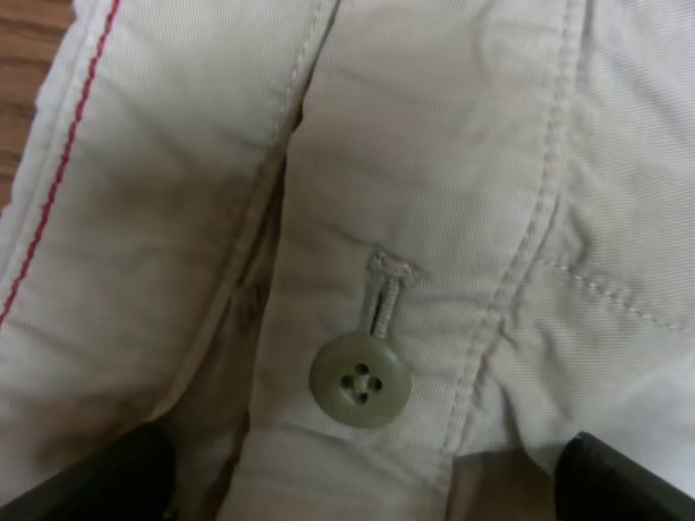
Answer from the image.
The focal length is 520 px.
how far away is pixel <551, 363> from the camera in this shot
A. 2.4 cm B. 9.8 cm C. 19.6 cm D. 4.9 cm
B. 9.8 cm
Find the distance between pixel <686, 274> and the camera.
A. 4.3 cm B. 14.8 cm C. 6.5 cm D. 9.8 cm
D. 9.8 cm
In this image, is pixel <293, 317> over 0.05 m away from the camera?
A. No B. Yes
B. Yes
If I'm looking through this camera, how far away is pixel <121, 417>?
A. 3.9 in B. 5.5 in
A. 3.9 in
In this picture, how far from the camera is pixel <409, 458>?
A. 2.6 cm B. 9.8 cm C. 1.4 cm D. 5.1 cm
B. 9.8 cm
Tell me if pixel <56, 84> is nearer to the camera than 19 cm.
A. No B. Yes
B. Yes
